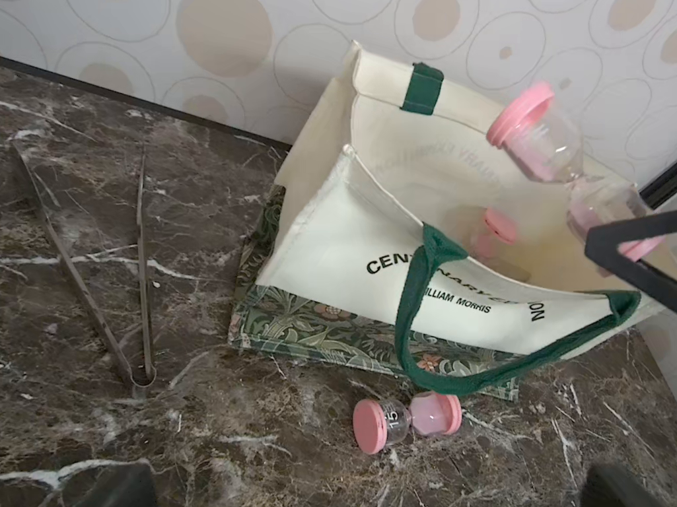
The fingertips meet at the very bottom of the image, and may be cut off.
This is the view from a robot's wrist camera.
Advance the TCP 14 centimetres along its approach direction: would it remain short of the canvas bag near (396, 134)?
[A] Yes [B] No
[A]
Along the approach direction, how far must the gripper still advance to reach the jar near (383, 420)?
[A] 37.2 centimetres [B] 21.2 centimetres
[B]
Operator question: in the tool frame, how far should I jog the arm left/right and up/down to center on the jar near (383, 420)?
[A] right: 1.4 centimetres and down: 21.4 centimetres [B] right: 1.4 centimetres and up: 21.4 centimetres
[A]
